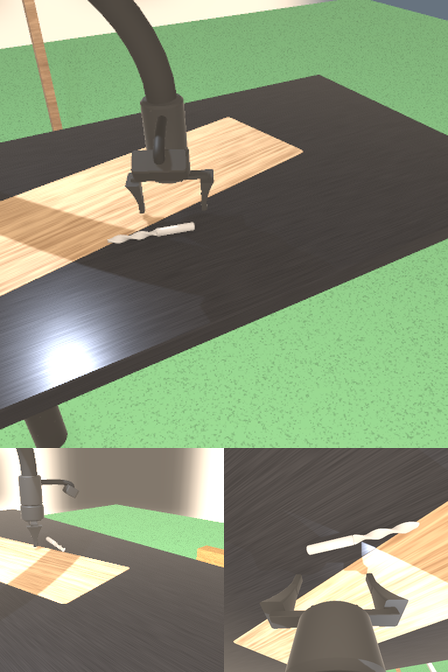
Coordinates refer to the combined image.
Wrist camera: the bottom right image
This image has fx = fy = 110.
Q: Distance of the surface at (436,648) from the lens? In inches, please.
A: 11.0in
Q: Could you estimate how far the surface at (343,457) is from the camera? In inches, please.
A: 4.0in
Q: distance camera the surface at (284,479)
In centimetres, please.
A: 10.8cm
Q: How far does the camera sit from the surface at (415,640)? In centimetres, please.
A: 26.1cm
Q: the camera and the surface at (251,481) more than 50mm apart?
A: yes
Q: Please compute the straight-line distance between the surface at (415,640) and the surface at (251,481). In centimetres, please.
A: 39.8cm
